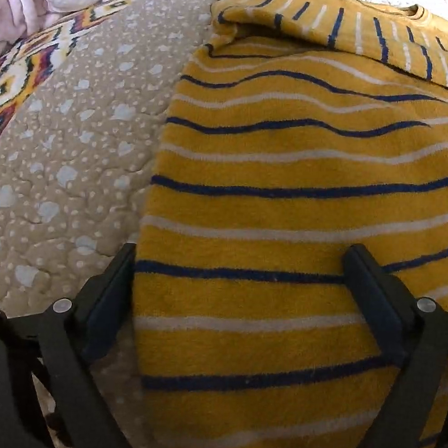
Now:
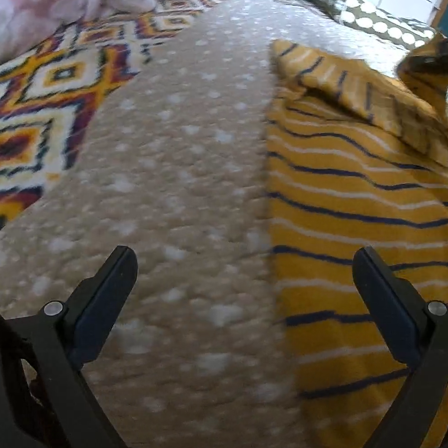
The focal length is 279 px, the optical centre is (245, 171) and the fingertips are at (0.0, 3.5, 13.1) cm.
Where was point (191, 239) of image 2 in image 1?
[53, 255]
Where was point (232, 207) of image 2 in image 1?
[110, 205]
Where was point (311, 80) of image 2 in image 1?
[236, 12]
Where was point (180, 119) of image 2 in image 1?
[81, 105]
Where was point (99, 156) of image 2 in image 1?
out of view
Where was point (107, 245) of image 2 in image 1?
out of view
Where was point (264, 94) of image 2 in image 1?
[189, 49]
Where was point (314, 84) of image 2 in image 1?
[242, 17]
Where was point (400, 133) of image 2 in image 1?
[382, 55]
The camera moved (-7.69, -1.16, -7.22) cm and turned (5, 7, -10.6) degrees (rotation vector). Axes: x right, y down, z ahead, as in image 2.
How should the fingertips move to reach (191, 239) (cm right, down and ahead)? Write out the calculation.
In image 1: (53, 255)
Lens distortion: too large to triangulate
Estimated depth ~ 15.9 cm
Right of the camera ~ -3.2 cm
Down from the camera ~ 4.0 cm
Offset = (right, down, depth) - fingertips = (-3.2, 4.0, 15.9) - (0.0, 3.5, 13.1) = (-3.2, 0.5, 2.8) cm
If I closed now, would that point be between the fingertips? no
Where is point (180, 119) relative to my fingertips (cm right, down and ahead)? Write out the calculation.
In image 1: (81, 105)
Lens distortion: too large to triangulate
Estimated depth ~ 23.9 cm
Right of the camera ~ -5.7 cm
Down from the camera ~ -4.6 cm
Offset = (right, down, depth) - fingertips = (-5.7, -4.6, 23.9) - (0.0, 3.5, 13.1) = (-5.7, -8.1, 10.8) cm
If I closed now, would that point be between the fingertips? no
